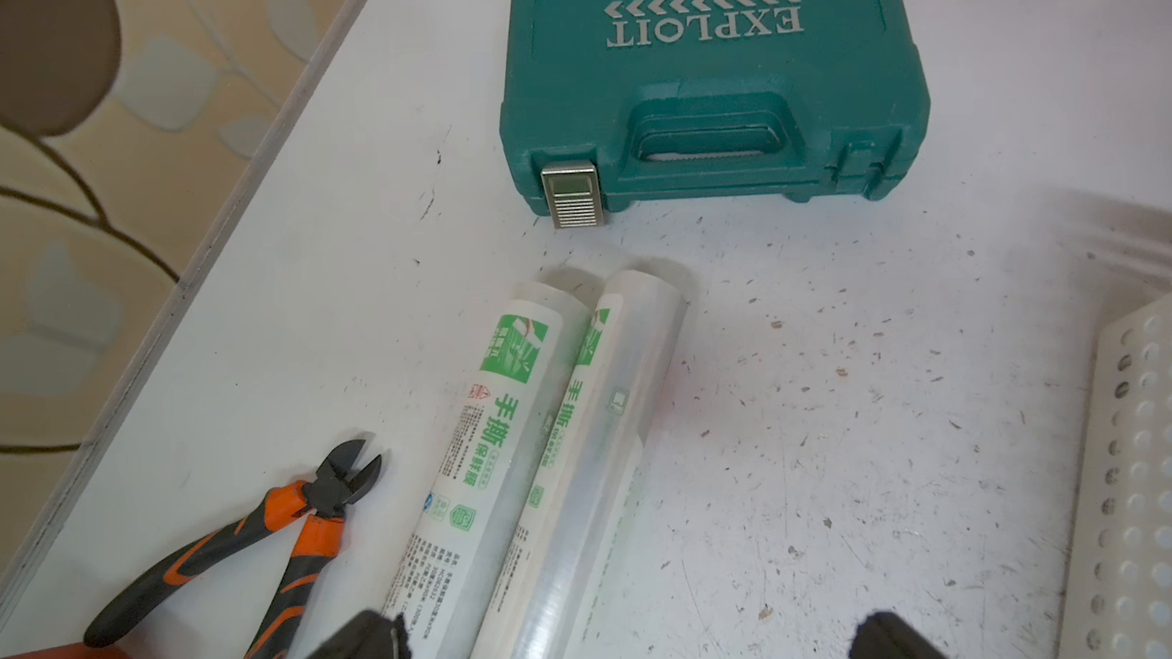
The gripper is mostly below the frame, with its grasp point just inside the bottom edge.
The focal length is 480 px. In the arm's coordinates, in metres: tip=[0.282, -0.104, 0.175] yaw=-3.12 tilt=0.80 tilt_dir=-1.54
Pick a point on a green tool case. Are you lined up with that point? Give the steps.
Green tool case: at (712, 67)
Going straight down, the gripper lands at: (632, 576)
Gap right in the picture ≈ 0.050 m
Gap up in the picture ≈ 0.259 m
Picture right, in the arm's axes = (cos(yaw), sin(yaw)) = (cos(-3.12), sin(-3.12)) = (-1.000, -0.022)
Picture up, in the arm's axes = (-sin(yaw), cos(yaw)) = (0.022, -1.000)
Move = gap right · picture right + gap up · picture up = 0.050 · (-1.000, -0.022) + 0.259 · (0.022, -1.000) = (-0.044, -0.260) m
Goal = tip + move = (0.282, -0.104) + (-0.044, -0.260) = (0.238, -0.364) m
Distance to move = √((-0.044)² + (-0.260)²) = 0.264 m
Lined up (within 0.02 m)? 0.264 ≥ 0.02, so no
